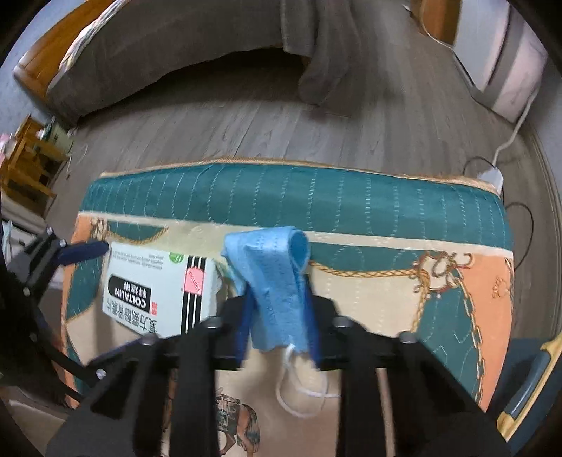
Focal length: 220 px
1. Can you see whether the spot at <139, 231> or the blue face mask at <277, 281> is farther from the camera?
The spot at <139, 231>.
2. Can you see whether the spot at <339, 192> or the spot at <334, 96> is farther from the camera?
The spot at <334, 96>.
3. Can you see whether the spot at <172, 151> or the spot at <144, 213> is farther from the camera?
The spot at <172, 151>.
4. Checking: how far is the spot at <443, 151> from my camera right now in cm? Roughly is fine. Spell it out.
Thirty-nine centimetres.
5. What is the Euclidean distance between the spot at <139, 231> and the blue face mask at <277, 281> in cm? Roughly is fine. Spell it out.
Fifteen centimetres.
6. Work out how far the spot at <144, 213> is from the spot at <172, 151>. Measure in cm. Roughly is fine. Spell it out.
Forty-six centimetres.
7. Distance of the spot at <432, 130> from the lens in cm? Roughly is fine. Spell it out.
Forty-one centimetres.
